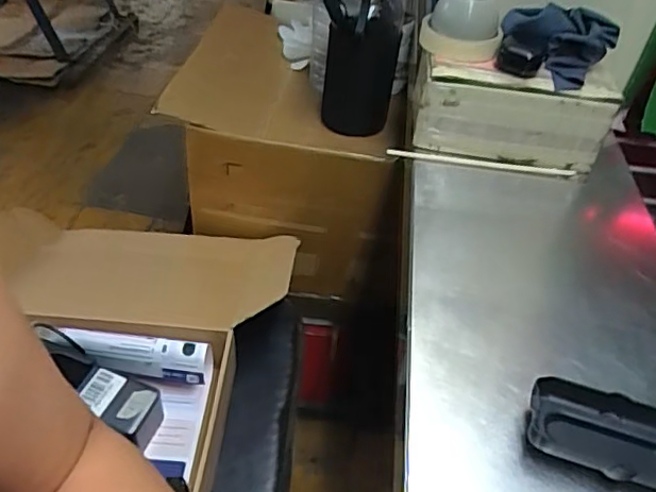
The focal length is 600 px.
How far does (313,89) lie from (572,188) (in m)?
0.433

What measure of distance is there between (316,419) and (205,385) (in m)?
0.653

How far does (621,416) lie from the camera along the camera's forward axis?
40.6 cm

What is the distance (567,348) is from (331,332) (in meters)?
0.657

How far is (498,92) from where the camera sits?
0.598 meters

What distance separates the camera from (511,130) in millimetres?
614

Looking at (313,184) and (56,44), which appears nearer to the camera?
(313,184)

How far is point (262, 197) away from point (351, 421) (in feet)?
1.901

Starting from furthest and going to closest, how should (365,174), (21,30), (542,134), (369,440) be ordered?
(21,30) > (369,440) > (365,174) > (542,134)

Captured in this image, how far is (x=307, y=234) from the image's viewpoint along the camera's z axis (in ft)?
2.928

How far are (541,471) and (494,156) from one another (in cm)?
34.7

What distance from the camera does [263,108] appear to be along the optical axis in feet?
2.768

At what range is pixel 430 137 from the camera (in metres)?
0.637

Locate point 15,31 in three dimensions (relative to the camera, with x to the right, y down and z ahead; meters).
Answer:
(-1.327, -0.912, 2.512)

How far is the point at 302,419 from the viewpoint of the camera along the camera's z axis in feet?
4.107

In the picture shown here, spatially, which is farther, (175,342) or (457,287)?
(175,342)

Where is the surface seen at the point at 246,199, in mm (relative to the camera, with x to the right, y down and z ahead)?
(-116, -66, 845)

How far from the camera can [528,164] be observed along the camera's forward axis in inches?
24.86

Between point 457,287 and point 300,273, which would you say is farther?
point 300,273

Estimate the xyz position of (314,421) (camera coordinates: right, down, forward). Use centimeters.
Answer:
(-2.9, 36.1, 124.7)

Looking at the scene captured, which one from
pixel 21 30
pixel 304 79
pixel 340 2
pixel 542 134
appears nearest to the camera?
pixel 542 134

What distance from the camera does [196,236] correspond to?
87.4 centimetres

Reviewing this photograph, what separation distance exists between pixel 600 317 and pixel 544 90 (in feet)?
0.772
